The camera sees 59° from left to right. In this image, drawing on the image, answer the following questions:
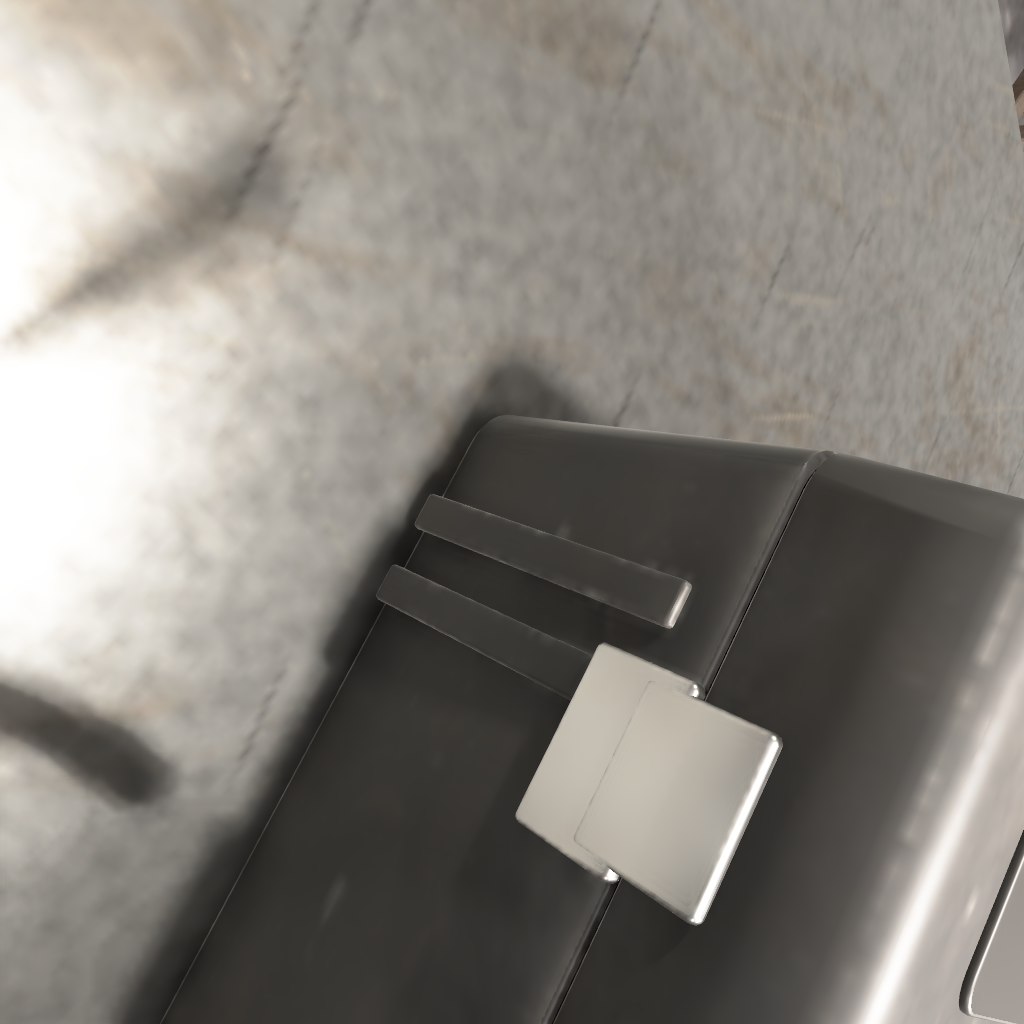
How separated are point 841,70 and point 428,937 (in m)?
0.373

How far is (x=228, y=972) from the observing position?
0.849 feet

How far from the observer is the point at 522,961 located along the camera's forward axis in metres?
0.198

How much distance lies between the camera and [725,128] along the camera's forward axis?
349 millimetres

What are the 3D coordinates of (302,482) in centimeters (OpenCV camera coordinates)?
(-6.0, -0.9, 26.4)

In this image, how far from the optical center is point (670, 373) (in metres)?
0.359

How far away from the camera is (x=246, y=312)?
242mm

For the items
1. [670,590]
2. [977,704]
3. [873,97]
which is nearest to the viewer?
[977,704]

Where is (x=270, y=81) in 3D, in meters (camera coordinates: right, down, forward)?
(-0.062, -0.110, 0.233)

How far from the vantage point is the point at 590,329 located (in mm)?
326

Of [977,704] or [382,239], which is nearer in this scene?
[977,704]

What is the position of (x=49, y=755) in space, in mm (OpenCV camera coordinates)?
(-118, 62, 233)

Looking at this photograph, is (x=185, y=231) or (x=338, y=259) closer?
(x=185, y=231)

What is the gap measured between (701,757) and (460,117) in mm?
196

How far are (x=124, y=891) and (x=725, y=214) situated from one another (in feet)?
1.027

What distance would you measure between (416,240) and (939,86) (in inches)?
12.54

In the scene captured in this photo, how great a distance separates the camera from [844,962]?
0.531 ft

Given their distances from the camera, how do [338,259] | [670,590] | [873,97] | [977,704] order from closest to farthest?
[977,704] → [670,590] → [338,259] → [873,97]

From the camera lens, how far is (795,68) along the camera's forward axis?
36.9 centimetres

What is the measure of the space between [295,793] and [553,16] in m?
0.253

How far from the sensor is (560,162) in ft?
0.985

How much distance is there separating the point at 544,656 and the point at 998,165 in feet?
1.441
